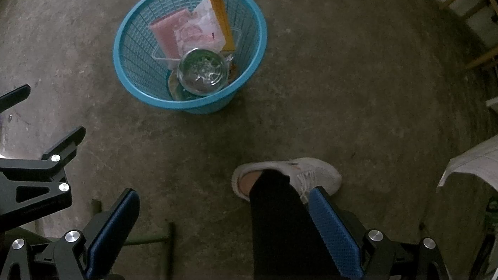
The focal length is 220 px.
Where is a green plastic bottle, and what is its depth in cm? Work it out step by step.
Location: (203, 72)
Edges: (177, 68), (228, 77)
Span in the image = sqrt((228 - 177)^2 + (77 - 68)^2) = 52 px
True span: about 7.2 cm
Distance = focal length * true span / span in the image = 220 * 7.2 / 52 = 30.5 cm
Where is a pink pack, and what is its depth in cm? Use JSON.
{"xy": [166, 32], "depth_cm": 37.3}
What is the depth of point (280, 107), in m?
0.513
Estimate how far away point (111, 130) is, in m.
0.527
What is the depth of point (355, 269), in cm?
6.3
